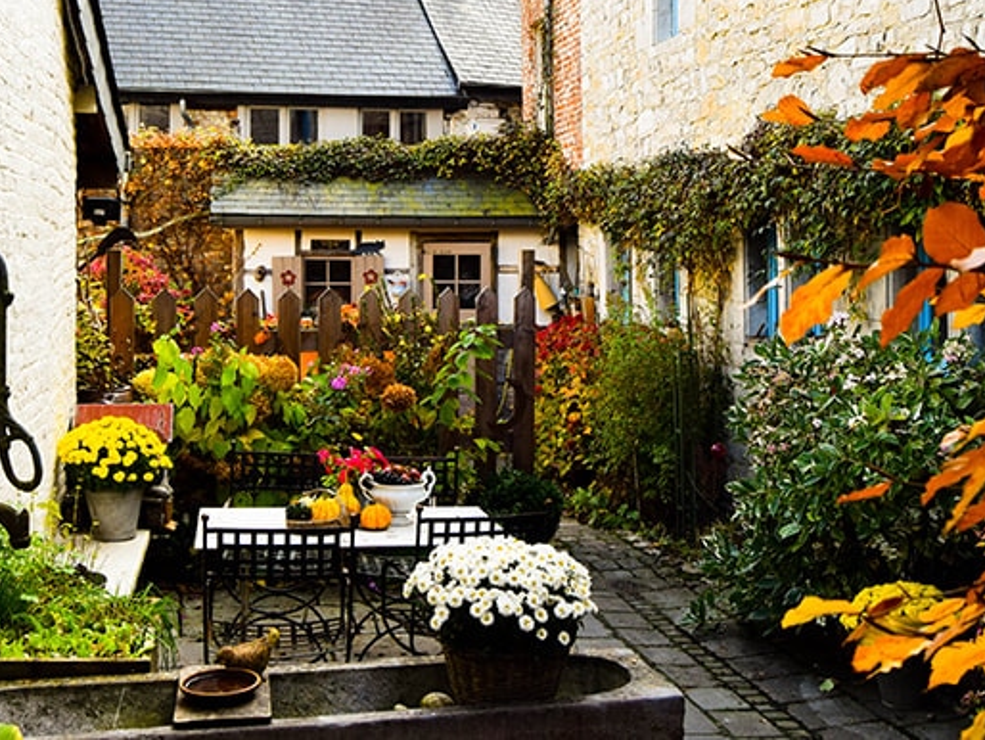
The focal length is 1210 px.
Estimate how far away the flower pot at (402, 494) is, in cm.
589.1
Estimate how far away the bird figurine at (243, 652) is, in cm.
378.5
